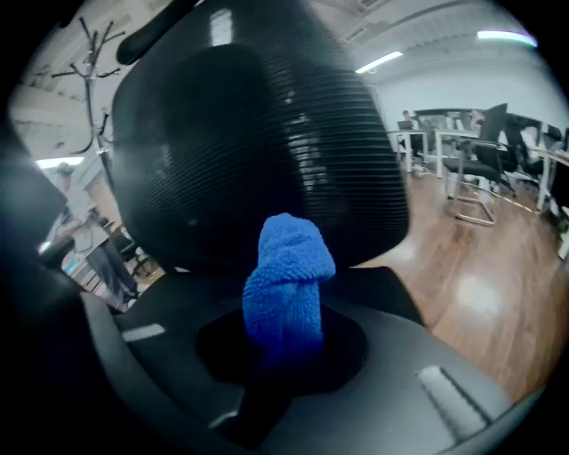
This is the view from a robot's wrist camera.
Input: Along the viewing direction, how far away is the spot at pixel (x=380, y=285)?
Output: 12.5 centimetres or so.
